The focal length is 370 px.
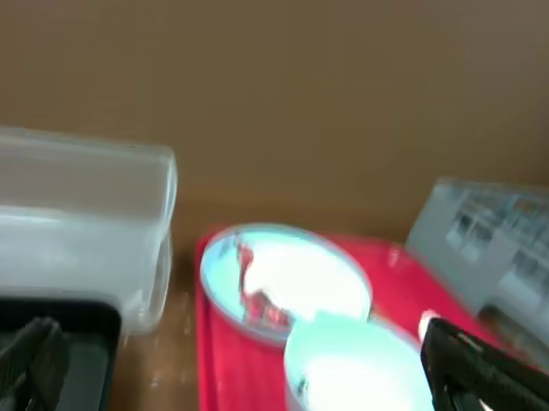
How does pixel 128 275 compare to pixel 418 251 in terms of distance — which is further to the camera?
pixel 418 251

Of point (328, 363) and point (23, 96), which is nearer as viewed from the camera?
point (328, 363)

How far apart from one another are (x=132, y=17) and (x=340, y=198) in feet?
1.449

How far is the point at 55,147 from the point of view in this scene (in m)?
0.398

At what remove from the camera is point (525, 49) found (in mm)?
622

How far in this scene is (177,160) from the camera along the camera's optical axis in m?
0.596

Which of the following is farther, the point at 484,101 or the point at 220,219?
the point at 484,101

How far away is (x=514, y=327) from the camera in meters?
0.423

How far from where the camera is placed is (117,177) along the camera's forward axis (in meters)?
0.428

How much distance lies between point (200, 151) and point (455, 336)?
21.64 inches

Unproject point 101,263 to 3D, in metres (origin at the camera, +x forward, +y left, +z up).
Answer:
(0.385, 0.187, -0.062)

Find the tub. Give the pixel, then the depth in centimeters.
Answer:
(28, 217), 42.5 centimeters

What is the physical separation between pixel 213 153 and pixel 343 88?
231 mm

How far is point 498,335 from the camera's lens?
0.430 meters

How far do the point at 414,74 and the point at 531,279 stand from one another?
0.350m

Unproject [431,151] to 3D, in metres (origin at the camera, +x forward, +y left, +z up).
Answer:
(0.676, -0.276, 0.096)

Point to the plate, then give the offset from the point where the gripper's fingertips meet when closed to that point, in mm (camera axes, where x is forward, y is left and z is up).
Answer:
(281,280), offset (331, -16, -51)

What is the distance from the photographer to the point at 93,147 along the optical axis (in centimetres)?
40.9

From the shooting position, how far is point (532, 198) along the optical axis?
0.627m
